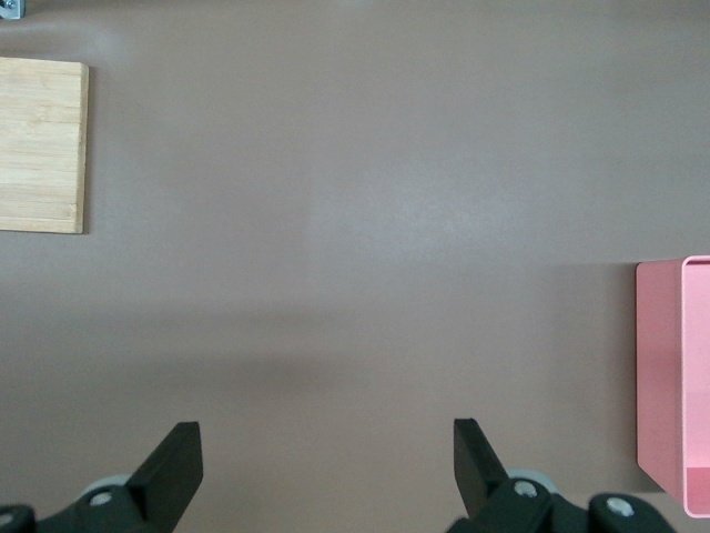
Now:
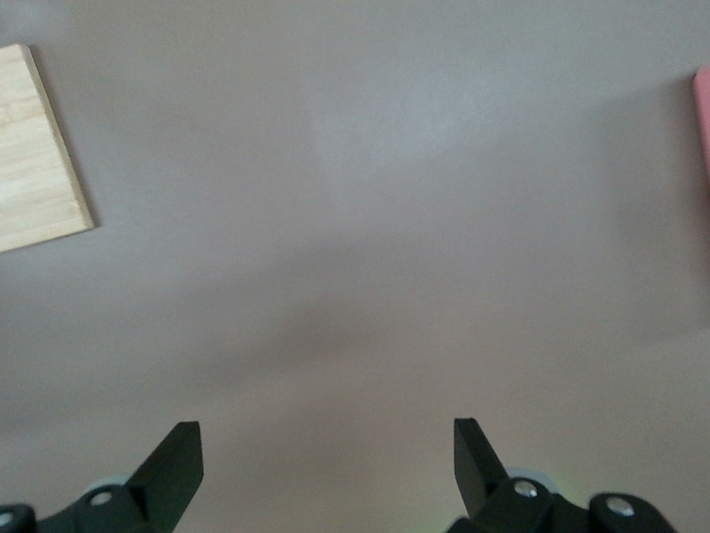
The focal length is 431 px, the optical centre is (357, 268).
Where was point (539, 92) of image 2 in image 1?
[510, 240]
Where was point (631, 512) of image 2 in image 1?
on the gripper
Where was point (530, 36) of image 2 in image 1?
[514, 192]
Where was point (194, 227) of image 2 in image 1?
[175, 261]
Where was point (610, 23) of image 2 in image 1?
[579, 204]
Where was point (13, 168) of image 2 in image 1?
[30, 160]
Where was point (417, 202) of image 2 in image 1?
[382, 301]
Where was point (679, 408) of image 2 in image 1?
out of view
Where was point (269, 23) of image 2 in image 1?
[301, 114]
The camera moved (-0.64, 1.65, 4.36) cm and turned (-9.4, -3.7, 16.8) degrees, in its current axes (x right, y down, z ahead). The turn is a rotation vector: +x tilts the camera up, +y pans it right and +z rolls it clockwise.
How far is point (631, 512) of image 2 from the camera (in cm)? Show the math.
In image 1: it moves with the camera, so can't triangulate
Depth ≈ 9.2 cm
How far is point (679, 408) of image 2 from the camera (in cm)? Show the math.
In image 1: out of view, so can't triangulate
Depth ≈ 60.8 cm
